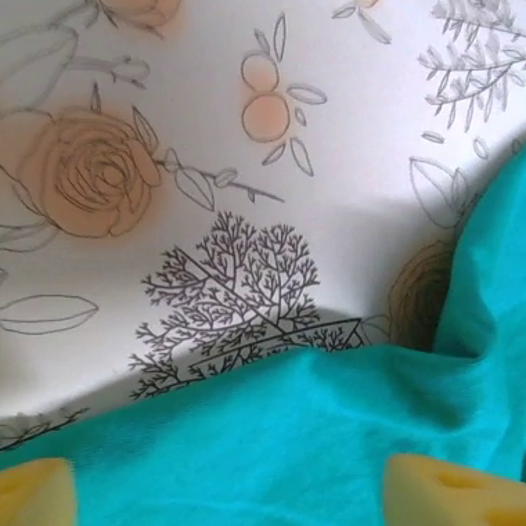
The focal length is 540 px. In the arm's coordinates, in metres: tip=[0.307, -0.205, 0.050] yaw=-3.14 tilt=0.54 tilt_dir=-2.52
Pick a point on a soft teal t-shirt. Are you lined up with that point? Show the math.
Soft teal t-shirt: at (231, 489)
Going straight down, the gripper lands at: (176, 426)
Offset right in the image ≈ 0.014 m
Offset up in the image ≈ -0.020 m
Image right, in the arm's axes = (cos(yaw), sin(yaw)) = (cos(-3.14), sin(-3.14)) = (-1.000, -0.002)
Image up, in the arm's axes = (-sin(yaw), cos(yaw)) = (0.002, -1.000)
Move = offset right * image right + offset up * image up = 0.014 * (-1.000, -0.002) + (-0.020) * (0.002, -1.000) = (-0.014, 0.020) m
Target = tip + move = (0.307, -0.205) + (-0.014, 0.020) = (0.293, -0.185) m
Length of the move = sqrt((-0.014)^2 + 0.020^2) = 0.024 m
Lined up (within 0.02 m)? 0.024 >= 0.02, so no
